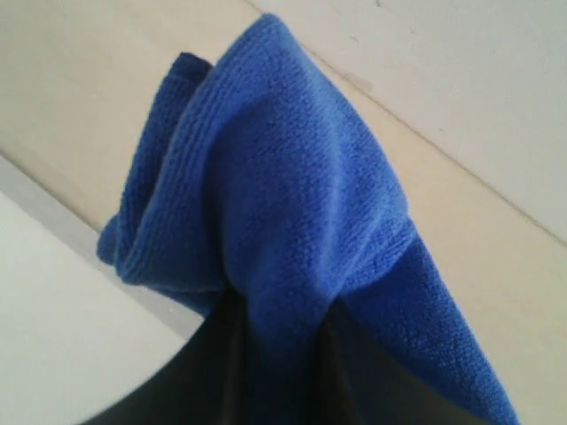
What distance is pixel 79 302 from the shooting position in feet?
0.738

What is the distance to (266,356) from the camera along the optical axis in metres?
0.081

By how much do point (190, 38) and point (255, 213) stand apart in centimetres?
19.4

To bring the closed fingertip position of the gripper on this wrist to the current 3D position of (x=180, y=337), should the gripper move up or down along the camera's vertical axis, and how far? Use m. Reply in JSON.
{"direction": "down", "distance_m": 0.042}

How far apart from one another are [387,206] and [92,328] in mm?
176

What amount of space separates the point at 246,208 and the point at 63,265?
0.537ft

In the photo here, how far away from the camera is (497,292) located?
10.01 inches

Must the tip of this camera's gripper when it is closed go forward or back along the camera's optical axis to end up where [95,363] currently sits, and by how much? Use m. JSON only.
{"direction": "forward", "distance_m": 0.100}

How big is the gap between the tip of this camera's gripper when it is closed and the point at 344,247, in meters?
0.028

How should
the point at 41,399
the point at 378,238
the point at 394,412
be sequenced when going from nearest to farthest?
1. the point at 394,412
2. the point at 378,238
3. the point at 41,399

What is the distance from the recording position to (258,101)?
0.355 ft

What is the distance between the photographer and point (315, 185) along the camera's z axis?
0.106 m

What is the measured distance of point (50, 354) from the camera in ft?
0.716

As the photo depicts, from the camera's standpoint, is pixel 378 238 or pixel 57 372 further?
pixel 57 372

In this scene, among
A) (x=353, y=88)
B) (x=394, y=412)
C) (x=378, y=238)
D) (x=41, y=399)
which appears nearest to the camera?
(x=394, y=412)

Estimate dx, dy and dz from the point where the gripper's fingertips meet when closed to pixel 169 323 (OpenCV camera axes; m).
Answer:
(-0.058, 0.035, 0.108)

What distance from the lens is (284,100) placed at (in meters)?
0.109

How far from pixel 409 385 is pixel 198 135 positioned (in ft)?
0.229

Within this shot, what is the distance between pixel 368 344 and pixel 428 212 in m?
0.193

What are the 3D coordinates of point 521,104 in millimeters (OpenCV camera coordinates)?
(146, -55, 268)

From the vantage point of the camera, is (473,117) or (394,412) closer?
(394,412)

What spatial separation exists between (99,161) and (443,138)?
0.655 feet

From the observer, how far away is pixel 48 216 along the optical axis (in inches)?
9.13

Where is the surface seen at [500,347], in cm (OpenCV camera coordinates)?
(12.3, 8.6, 24.7)

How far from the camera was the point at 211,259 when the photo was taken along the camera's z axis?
11.1cm

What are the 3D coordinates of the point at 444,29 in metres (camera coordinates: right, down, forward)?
(0.101, -0.102, 0.274)

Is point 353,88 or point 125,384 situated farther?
point 353,88
